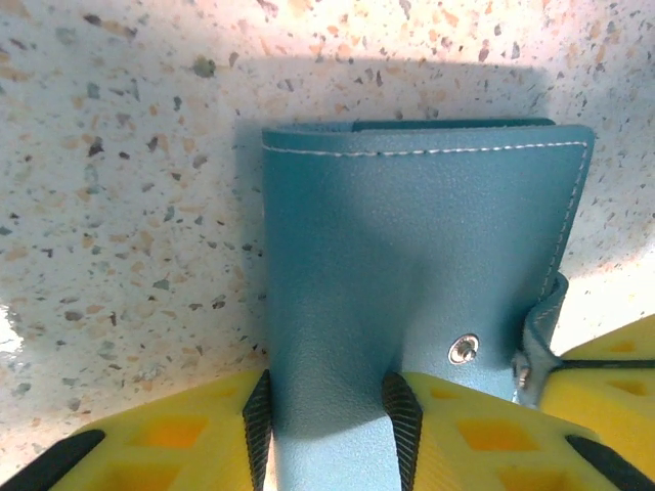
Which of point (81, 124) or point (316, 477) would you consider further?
point (316, 477)

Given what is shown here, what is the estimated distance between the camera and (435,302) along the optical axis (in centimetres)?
9.0

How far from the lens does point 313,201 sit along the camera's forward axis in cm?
7.1

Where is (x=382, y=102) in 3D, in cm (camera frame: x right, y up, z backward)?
(1.2, 3.0, -8.5)

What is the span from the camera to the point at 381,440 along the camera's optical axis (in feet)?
0.338

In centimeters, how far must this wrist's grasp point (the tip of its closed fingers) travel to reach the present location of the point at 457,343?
3.3

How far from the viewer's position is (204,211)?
7.8 cm

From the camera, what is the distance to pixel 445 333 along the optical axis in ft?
0.314

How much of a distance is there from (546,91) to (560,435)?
0.273 feet

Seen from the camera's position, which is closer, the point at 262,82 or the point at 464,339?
the point at 262,82

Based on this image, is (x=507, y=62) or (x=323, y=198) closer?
(x=323, y=198)

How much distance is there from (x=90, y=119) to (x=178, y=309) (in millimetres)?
39

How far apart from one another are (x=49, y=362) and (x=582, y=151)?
121mm

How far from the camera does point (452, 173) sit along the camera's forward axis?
0.256ft

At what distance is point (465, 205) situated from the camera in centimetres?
8.2

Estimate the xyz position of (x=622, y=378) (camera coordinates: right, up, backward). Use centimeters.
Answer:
(5.9, -2.7, -7.8)

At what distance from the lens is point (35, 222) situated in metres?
0.067

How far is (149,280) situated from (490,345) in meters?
0.084

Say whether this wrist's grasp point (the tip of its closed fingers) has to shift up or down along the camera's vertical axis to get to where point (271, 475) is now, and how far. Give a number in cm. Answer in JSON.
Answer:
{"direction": "down", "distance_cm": 2.9}

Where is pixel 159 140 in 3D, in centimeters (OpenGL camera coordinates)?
(-3.0, 1.8, -7.0)

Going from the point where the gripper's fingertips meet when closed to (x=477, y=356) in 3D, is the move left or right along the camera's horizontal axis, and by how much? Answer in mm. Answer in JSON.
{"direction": "right", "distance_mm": 38}

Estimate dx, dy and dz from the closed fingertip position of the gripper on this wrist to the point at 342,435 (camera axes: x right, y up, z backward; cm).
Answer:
(0.2, -1.2, -0.3)

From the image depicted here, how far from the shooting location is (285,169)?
7.0 centimetres

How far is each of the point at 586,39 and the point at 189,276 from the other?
11.4cm

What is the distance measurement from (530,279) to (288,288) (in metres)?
0.063
